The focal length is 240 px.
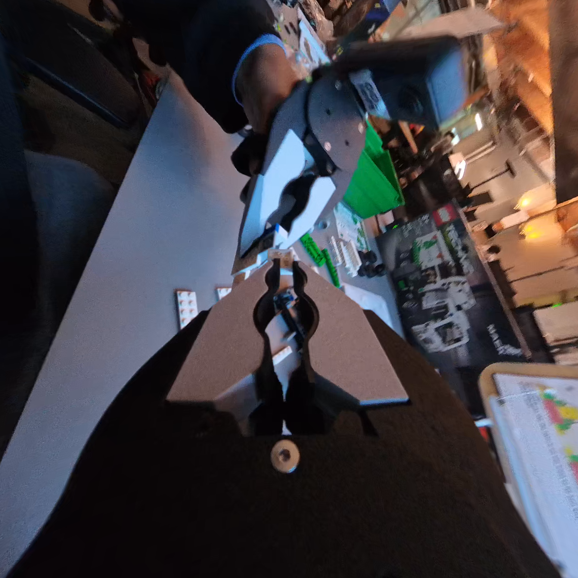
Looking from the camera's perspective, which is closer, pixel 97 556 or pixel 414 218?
pixel 97 556

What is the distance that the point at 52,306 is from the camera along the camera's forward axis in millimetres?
254

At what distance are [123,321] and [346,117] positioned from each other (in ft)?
0.77

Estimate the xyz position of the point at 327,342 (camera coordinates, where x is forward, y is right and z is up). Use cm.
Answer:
(8.1, 1.3, -1.8)

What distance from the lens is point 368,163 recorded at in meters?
0.49

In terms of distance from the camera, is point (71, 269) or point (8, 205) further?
point (71, 269)

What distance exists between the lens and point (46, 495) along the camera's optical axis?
0.12 m

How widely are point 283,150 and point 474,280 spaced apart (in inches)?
19.85

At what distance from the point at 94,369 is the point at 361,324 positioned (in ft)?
0.56

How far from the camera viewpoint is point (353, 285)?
46.8 cm

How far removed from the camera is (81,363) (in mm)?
152

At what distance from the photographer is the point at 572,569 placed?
0.988ft

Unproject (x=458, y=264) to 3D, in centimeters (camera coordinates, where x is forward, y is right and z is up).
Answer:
(51.9, 36.2, 5.2)

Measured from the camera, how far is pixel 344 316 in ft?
0.30

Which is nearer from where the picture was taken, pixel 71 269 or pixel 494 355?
pixel 71 269

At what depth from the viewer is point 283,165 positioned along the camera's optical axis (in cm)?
18.4

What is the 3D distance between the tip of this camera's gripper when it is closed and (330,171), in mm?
113

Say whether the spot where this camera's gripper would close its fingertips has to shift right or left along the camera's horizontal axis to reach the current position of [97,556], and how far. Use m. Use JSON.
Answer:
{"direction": "left", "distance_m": 0.029}

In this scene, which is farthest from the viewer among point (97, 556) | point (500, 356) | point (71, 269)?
point (500, 356)

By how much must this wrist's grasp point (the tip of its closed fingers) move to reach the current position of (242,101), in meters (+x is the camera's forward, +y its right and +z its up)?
(0.088, -0.045, 0.170)

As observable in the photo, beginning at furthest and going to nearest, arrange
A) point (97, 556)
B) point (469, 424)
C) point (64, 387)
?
point (64, 387)
point (469, 424)
point (97, 556)

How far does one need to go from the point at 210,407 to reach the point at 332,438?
3.1 cm

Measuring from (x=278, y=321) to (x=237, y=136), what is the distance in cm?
27.8

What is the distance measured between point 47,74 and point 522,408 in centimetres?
77.0

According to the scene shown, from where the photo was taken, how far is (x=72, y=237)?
28.5 cm

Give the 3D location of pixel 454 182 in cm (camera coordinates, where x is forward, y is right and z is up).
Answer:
(150.5, 102.8, 66.0)

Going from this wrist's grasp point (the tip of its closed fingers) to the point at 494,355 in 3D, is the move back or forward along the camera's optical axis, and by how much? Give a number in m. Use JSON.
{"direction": "forward", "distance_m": 0.306}
